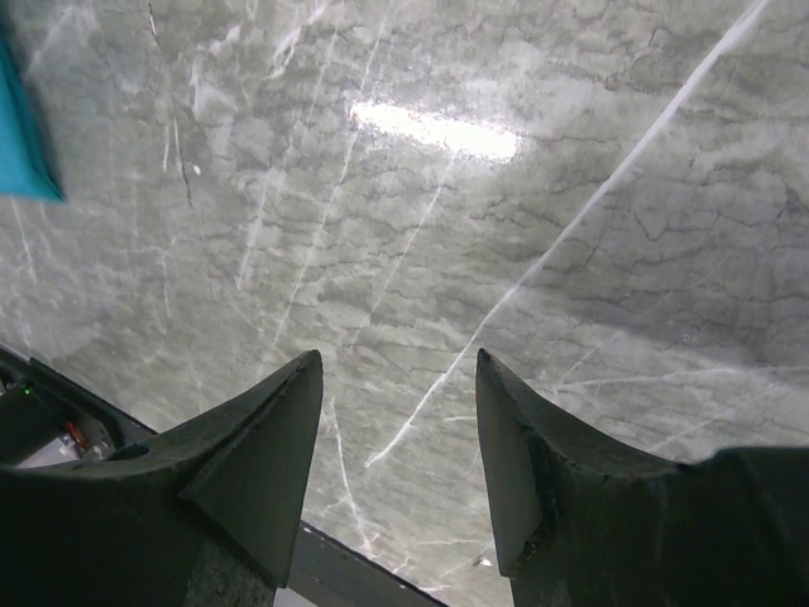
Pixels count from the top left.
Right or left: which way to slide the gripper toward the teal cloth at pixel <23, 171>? left
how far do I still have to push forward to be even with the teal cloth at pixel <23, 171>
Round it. 15cm
